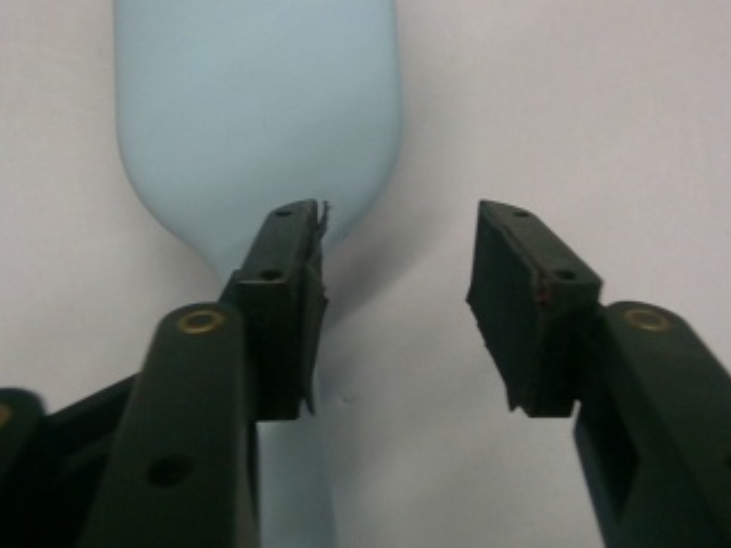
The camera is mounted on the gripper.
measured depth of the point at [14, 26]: 17.0 cm
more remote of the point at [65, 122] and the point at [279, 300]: The point at [65, 122]
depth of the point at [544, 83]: 15.9 cm
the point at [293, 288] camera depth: 8.2 cm
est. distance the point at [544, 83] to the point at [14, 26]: 18.0 cm
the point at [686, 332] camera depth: 7.3 cm
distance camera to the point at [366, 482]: 13.9 cm
